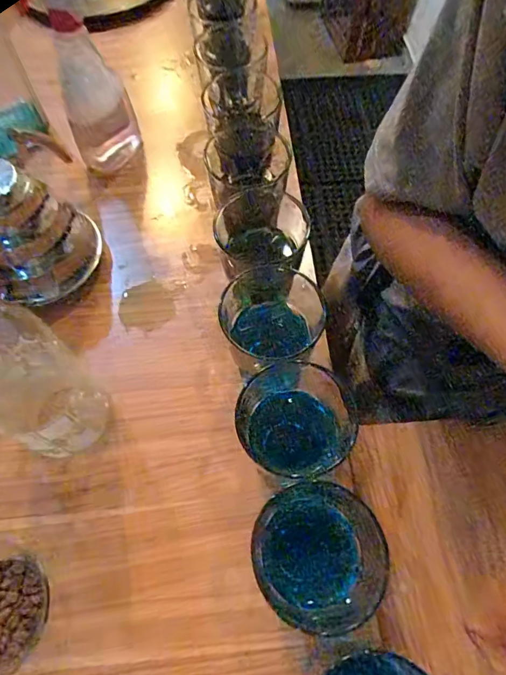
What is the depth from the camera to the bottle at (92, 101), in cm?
55.6
